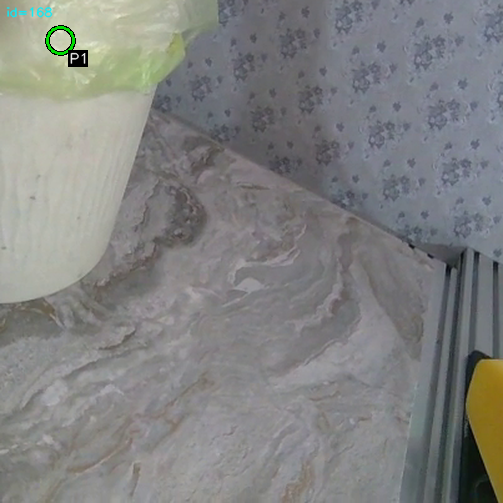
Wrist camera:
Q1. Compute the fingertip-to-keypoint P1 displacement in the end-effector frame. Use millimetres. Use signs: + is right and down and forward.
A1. (-90, -37, 213)

